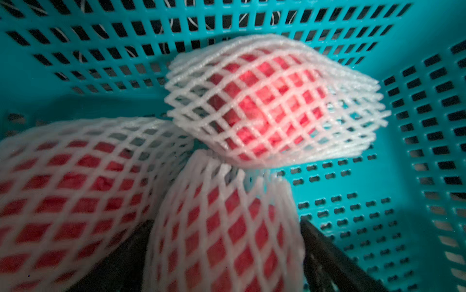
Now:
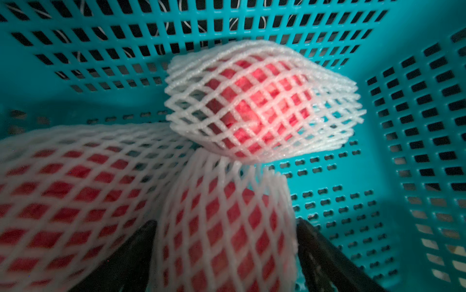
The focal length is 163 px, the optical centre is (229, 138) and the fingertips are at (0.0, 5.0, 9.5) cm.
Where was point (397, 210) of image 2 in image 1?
[417, 220]
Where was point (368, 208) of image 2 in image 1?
[385, 217]
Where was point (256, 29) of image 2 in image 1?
[267, 25]
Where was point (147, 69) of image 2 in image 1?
[151, 70]
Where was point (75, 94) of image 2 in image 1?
[75, 95]
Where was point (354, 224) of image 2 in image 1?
[370, 234]
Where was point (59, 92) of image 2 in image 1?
[58, 94]
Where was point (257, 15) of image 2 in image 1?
[269, 11]
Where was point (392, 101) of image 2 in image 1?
[412, 103]
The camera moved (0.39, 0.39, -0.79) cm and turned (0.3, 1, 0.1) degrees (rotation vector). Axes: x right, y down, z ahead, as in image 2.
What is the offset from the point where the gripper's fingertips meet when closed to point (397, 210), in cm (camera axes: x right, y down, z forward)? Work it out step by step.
Same point in image 1: (417, 220)
Lens distortion: small
Without the rotation = (417, 220) rotated by (-0.3, -1, -0.1) degrees = (411, 219)
Shift in x = 411 − 397 = 14 px
Pixels from centre = 411 − 229 = 182 px
Depth = (focal length × move right − pixels from centre × move ahead) ÷ shift = (163 × 0.39 − 182 × (-0.79)) ÷ 14 = (63.57 − (-143.78)) ÷ 14 = 207.35 ÷ 14 = 14.8 cm
Right of the camera ≈ 15.3 cm
Down from the camera ≈ 6.2 cm
Offset = (right, down, depth) − fingertips = (15.3, 6.2, 14.8) − (0.0, 5.0, 9.5) = (15.3, 1.2, 5.3) cm
Between the fingers? no
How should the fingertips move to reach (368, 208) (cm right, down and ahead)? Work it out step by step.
Same point in image 1: (385, 217)
Lens distortion: small
Without the rotation = (385, 217) rotated by (-0.3, -1, -0.1) degrees = (380, 216)
Shift in x = 380 − 368 = 12 px
Pixels from centre = 380 − 229 = 151 px
Depth = (focal length × move right − pixels from centre × move ahead) ÷ shift = (163 × 0.39 − 151 × (-0.79)) ÷ 12 = (63.57 − (-119.29)) ÷ 12 = 182.86 ÷ 12 = 15.2 cm
Right of the camera ≈ 13.0 cm
Down from the camera ≈ 6.1 cm
Offset = (right, down, depth) − fingertips = (13.0, 6.1, 15.2) − (0.0, 5.0, 9.5) = (13.0, 1.1, 5.7) cm
Between the fingers? no
